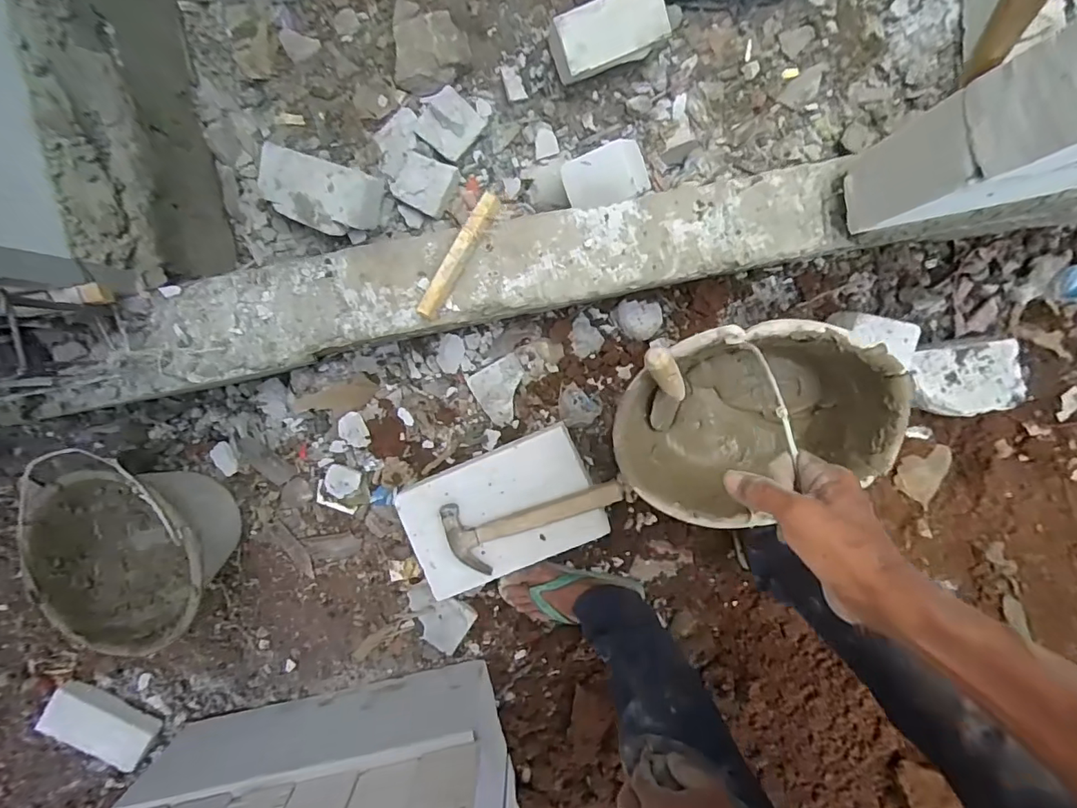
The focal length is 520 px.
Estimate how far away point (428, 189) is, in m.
1.00
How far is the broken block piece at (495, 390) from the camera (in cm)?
94.1
